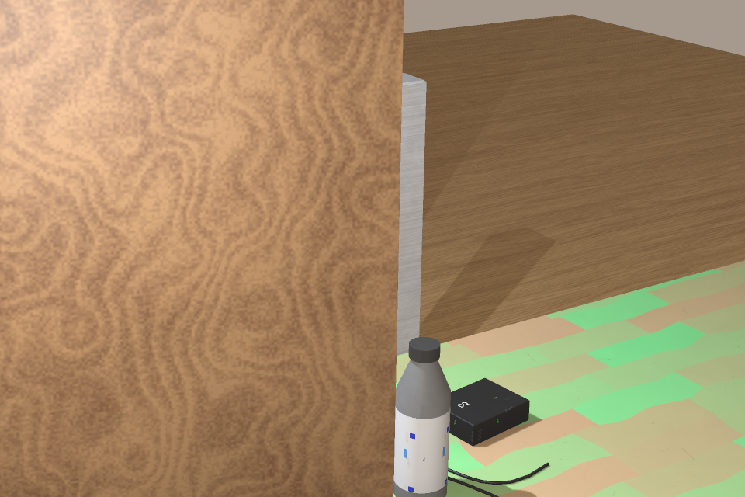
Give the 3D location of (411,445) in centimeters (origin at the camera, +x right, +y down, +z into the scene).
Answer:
(3.8, 18.9, 112.7)

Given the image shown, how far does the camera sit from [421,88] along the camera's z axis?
7.710ft

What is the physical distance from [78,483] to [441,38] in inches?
225.59

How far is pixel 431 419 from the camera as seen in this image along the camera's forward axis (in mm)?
1115

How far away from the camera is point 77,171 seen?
26.51 inches

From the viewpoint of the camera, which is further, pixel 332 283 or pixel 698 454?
pixel 698 454

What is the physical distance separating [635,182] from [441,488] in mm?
3054

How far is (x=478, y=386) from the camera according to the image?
132.6 cm

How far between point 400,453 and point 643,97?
427.0 centimetres

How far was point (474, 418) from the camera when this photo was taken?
4.132 ft

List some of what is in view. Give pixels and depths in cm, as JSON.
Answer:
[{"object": "bottle", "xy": [422, 424], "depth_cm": 111.6}]

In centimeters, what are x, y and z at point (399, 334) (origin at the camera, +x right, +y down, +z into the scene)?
(5.8, 18.4, 252.7)

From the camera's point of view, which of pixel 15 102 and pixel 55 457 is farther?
pixel 55 457

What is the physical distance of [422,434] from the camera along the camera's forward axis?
1.120 meters

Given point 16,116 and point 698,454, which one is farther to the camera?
point 698,454

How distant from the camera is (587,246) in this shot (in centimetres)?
348.1

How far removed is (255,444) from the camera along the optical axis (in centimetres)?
77.9

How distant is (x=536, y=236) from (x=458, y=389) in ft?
7.478
